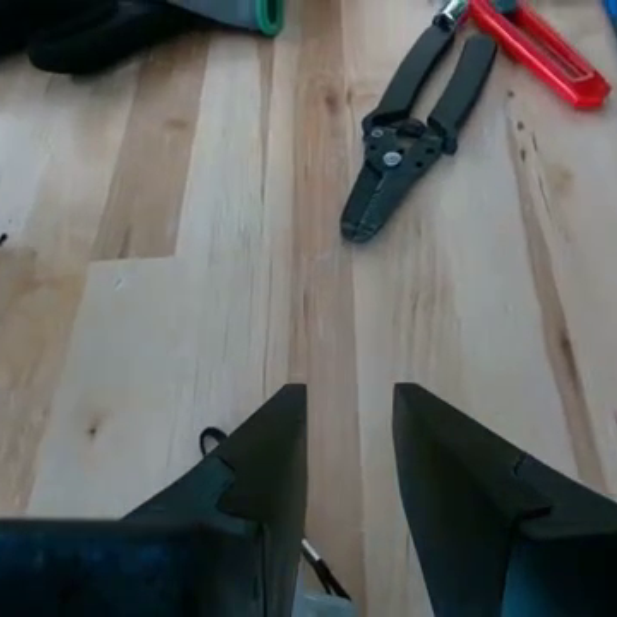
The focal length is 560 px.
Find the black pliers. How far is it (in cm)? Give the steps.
Position in the image: (403, 143)
Edge pixels: (374, 110), (440, 153)
Size in pixels = √((440 − 374)² + (153 − 110)²) = 79 px
Actual size ≈ 4.3 cm
Depth = focal length × actual size / size in pixels = 560 × 4.3 / 79 = 30.5 cm
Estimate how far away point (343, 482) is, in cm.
20.6
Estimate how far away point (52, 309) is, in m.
0.265
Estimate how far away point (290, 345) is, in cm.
23.9
